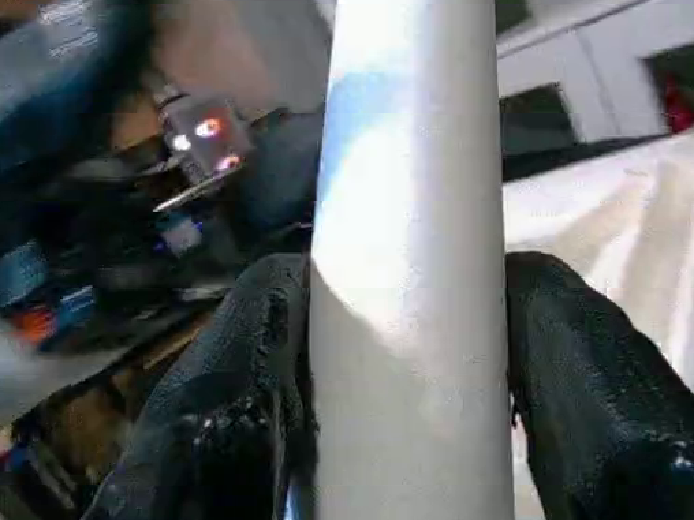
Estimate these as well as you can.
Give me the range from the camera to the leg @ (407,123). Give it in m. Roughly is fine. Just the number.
0.09
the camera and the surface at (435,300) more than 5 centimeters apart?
yes
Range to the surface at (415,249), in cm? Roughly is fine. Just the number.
9
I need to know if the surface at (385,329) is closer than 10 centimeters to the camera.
yes
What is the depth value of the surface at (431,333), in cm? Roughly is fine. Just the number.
8
